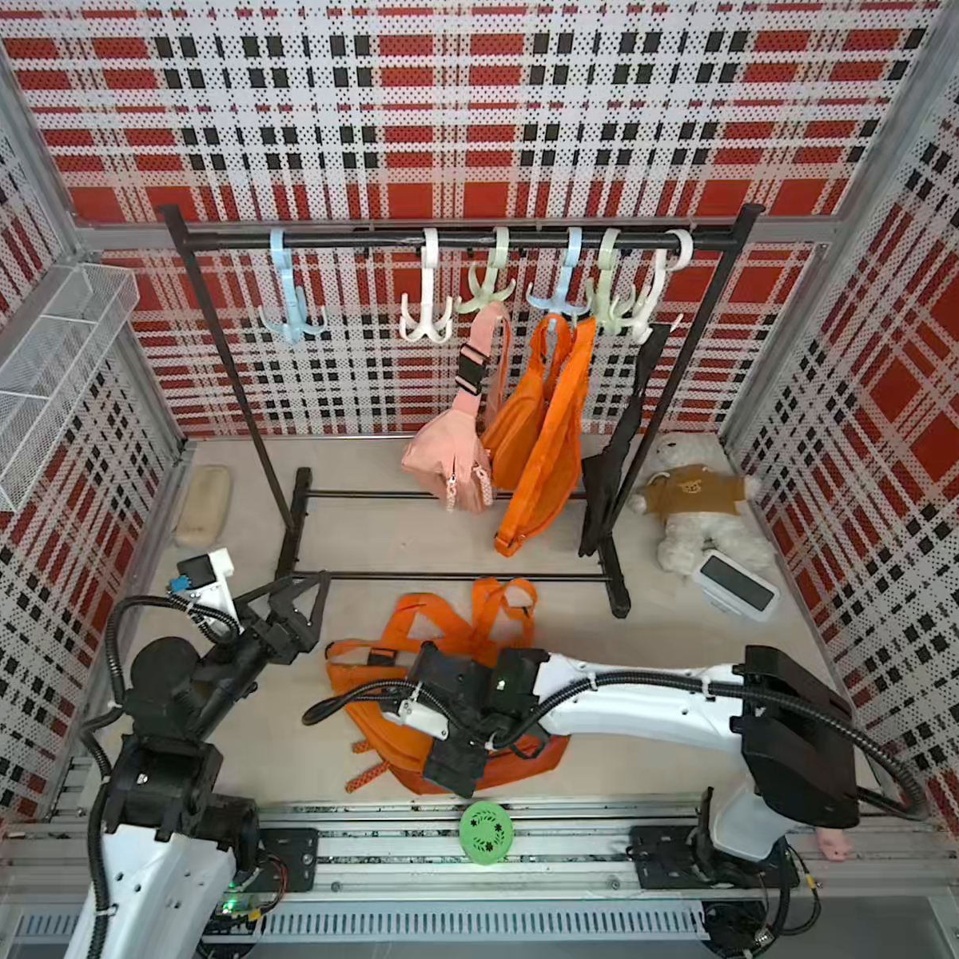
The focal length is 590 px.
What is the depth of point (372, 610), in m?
0.978
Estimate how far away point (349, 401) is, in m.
1.233
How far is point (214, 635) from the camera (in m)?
0.604
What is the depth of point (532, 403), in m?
0.845
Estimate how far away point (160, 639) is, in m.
0.534
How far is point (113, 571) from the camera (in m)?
1.046
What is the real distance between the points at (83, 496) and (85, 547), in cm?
8.3
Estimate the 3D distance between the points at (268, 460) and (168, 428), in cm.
40.8
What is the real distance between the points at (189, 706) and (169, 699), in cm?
3.9
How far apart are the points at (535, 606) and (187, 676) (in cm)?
60.7
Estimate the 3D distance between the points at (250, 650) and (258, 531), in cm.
49.5
